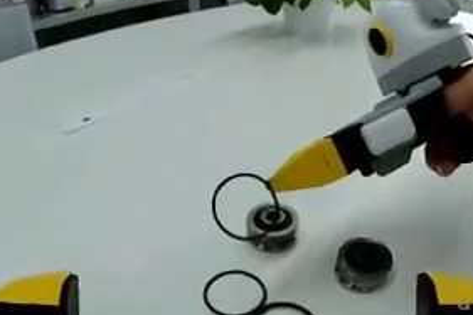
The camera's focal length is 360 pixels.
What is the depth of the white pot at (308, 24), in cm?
96.5
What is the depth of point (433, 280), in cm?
9.9
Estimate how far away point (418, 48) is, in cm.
22.6
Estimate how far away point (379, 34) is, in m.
0.256
